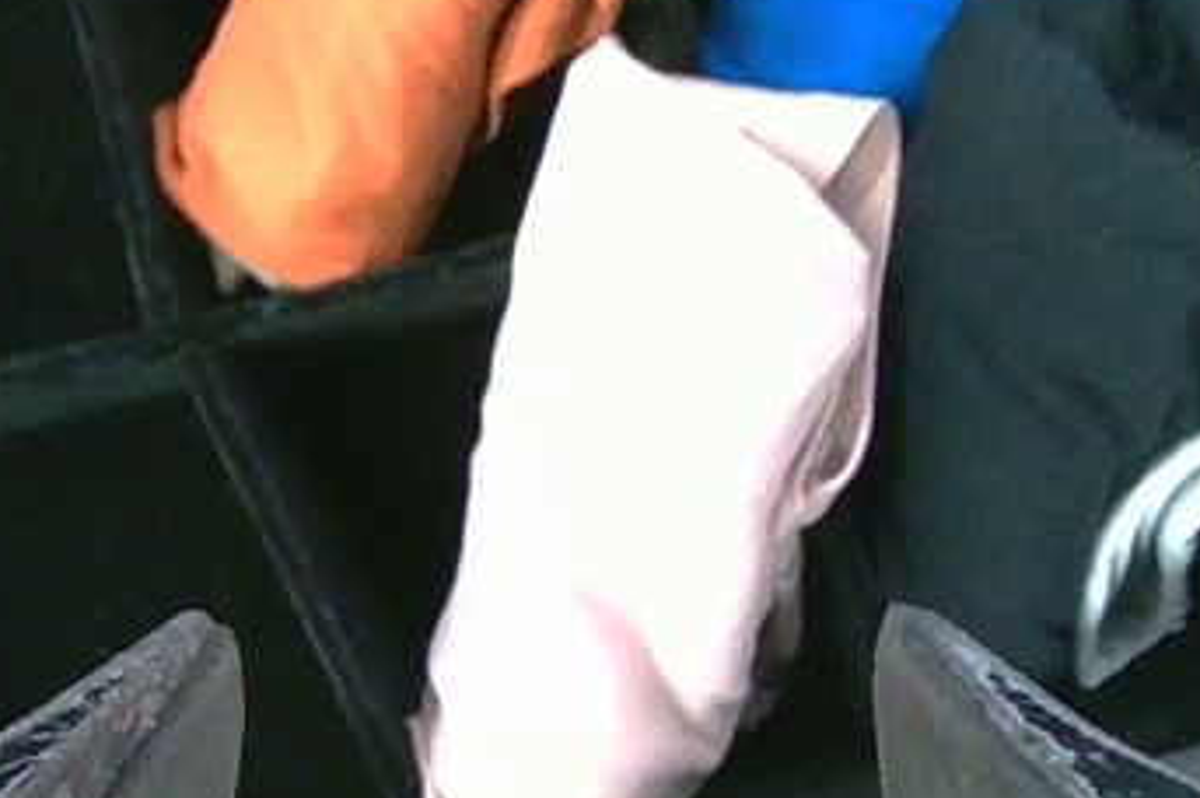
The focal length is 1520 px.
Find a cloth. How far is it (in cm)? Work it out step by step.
Location: (687, 344)
Endpoints: (481, 438), (823, 511)
Size in pixels = √((823 − 481)² + (511 − 438)²) = 350 px
Real size ≈ 4.4 cm
Distance from the camera = focal length × real size / size in pixels = 1520 × 4.4 / 350 = 19.1 cm
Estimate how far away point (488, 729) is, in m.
0.20
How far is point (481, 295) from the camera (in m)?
0.22
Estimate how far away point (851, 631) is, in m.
0.21
